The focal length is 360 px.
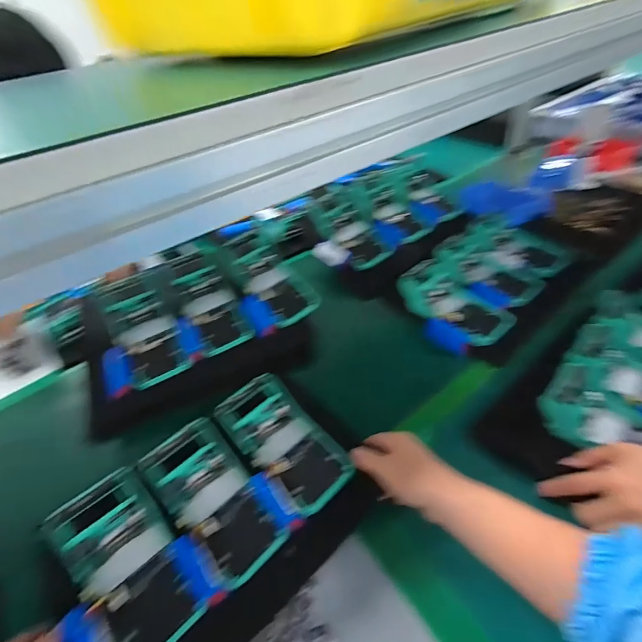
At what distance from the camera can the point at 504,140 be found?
109.7cm

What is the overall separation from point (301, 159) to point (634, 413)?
497 mm

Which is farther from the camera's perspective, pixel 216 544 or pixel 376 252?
pixel 376 252

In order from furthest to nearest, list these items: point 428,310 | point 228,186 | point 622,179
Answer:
point 622,179 > point 428,310 > point 228,186

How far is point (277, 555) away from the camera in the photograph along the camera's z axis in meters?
0.368

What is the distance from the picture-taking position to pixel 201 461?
42.9 cm

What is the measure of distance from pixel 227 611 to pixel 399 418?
28.6 cm

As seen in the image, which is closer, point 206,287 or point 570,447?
point 570,447

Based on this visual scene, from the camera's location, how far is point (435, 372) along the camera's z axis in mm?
531

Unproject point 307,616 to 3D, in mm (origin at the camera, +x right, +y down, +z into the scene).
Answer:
(-13, 286, 345)

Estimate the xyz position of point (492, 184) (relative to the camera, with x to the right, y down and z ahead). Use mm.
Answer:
(402, -320, 841)

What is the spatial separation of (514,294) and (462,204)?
301mm

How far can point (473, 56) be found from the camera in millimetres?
291

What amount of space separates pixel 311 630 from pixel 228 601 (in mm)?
85

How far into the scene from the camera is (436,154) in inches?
42.01

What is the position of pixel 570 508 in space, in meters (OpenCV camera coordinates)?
(0.266, 0.201, 0.373)

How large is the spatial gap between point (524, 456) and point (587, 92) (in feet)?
4.962

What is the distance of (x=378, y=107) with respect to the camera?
0.830 feet

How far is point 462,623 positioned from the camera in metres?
0.318

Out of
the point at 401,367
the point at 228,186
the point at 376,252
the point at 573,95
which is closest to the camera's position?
the point at 228,186

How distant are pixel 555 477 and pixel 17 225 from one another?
503mm

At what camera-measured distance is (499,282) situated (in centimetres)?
63.5
